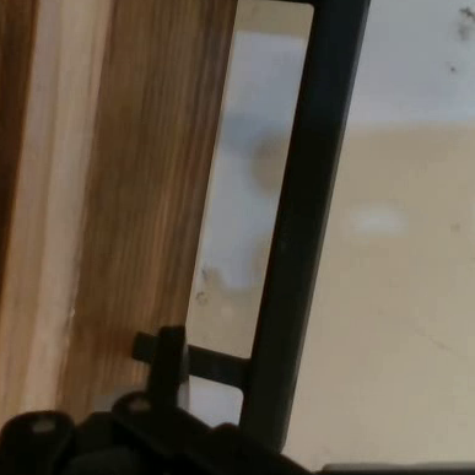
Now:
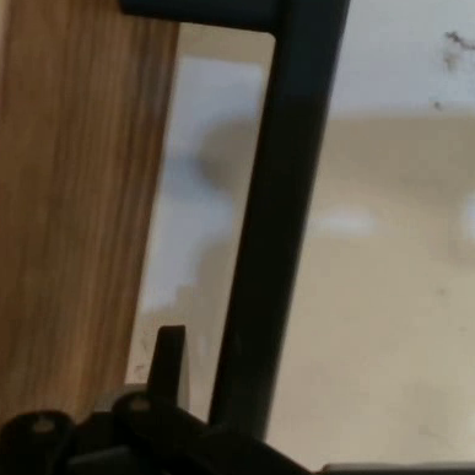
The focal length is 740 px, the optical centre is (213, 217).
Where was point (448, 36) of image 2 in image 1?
[462, 11]
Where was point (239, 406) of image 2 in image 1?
[282, 304]
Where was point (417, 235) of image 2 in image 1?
[434, 179]
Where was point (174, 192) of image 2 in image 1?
[229, 145]
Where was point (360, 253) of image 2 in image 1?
[385, 196]
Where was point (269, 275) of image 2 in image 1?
[307, 199]
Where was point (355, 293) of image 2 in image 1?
[381, 230]
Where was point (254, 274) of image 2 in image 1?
[295, 198]
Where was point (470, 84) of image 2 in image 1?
out of view
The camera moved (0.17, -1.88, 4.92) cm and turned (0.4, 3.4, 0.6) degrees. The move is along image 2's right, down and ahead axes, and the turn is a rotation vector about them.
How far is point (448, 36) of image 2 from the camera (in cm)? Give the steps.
In image 1: (462, 11)
Lens distortion: small
Without the rotation = (462, 11) rotated by (-0.4, -3.4, -0.6) degrees = (412, 18)
Parallax in x = 412 - 448 = -36 px
Pixels from centre = 412 - 213 = 199 px
Depth = (focal length * move right - pixels from centre * move ahead) / parallax = (740 * 0.17 - 199 * 4.92) / (-36) = (125.8 - 979.08) / (-36) = -853.28 / (-36) = 23.7 cm
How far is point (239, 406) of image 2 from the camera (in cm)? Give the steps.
In image 1: (282, 304)
Lens distortion: small
Without the rotation = (282, 304) rotated by (-0.4, -3.4, -0.6) degrees = (239, 308)
Parallax in y = 308 - 406 = -98 px
Pixels from centre = 308 - 217 = 91 px
Depth = (focal length * move down - pixels from centre * move ahead) / parallax = (740 * (-1.88) - 91 * 4.92) / (-98) = (-1391.2 - 447.72) / (-98) = -1838.92 / (-98) = 18.8 cm
